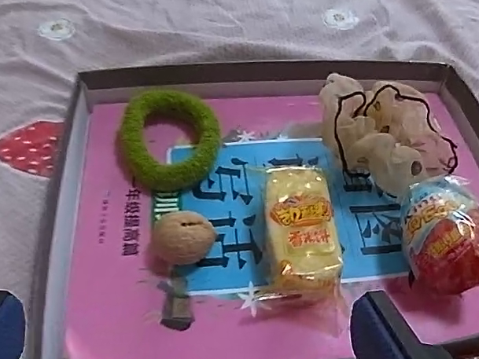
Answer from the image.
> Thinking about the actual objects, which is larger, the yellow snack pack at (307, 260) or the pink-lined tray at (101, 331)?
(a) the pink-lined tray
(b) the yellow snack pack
(a) the pink-lined tray
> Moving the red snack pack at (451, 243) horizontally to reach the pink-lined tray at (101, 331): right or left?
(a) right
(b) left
(b) left
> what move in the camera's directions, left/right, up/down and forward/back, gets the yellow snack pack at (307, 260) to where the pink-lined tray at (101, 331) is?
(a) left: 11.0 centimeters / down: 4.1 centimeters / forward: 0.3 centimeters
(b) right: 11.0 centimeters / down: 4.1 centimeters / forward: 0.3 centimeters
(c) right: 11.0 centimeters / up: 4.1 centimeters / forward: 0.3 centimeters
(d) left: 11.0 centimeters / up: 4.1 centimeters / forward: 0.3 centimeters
(a) left: 11.0 centimeters / down: 4.1 centimeters / forward: 0.3 centimeters
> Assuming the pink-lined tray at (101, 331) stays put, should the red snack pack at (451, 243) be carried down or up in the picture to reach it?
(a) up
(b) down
(b) down
